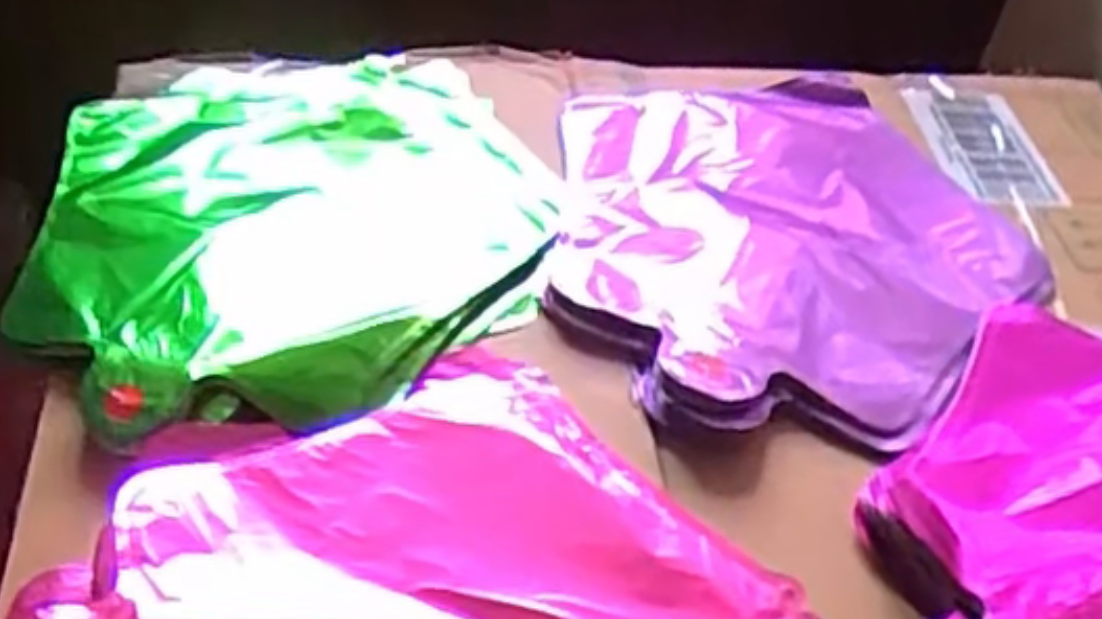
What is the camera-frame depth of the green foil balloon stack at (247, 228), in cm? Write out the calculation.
Edges: (11, 287), (559, 235)
Physical size parallel to the image plane ~ 25.9 cm
Size in pixels = sqrt((559 - 11)**2 + (287 - 235)**2) = 550 px
Focal length ~ 1210 px
Depth = focal length * physical size / size in pixels = 1210 * 25.9 / 550 = 57.0 cm
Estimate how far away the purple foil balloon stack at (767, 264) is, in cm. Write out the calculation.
Edges: (547, 271), (1052, 271)
Physical size parallel to the image plane ~ 24.0 cm
Size in pixels = 1052 - 547 = 505 px
Depth = focal length * physical size / size in pixels = 1210 * 24.0 / 505 = 57.5 cm
